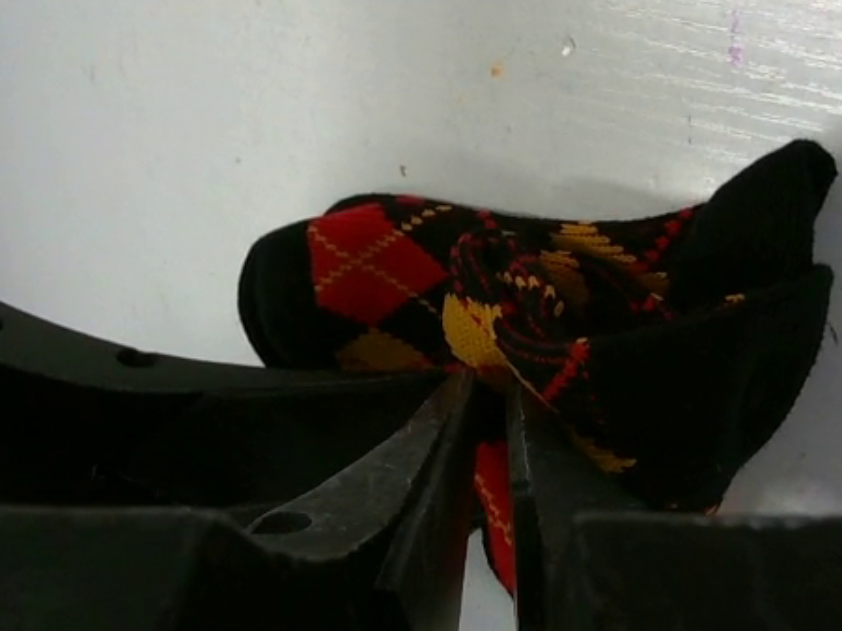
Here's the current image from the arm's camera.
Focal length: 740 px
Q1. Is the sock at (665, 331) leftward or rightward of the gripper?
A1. right

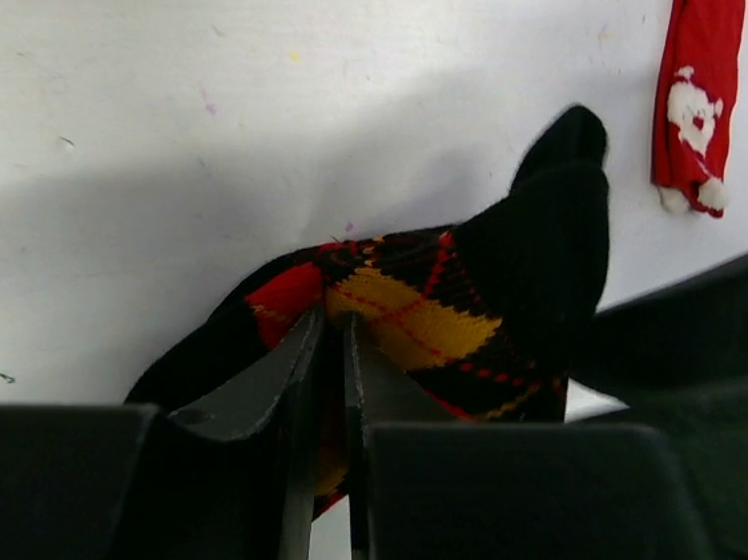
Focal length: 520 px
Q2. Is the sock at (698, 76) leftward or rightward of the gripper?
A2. right

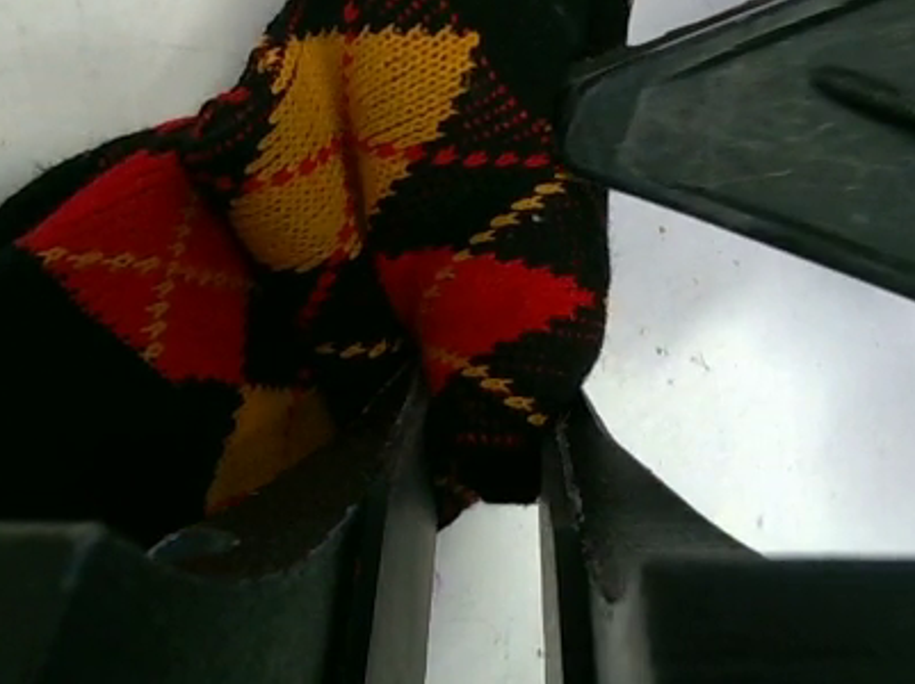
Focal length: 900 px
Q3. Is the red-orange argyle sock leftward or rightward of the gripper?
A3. left

